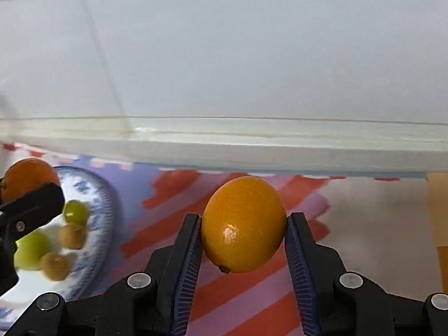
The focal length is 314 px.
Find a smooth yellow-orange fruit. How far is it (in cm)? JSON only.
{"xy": [242, 230], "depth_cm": 10.4}
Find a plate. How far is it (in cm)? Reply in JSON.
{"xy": [101, 210], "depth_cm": 28.9}
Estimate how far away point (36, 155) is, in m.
0.357
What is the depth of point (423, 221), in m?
0.240
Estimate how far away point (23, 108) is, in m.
0.359
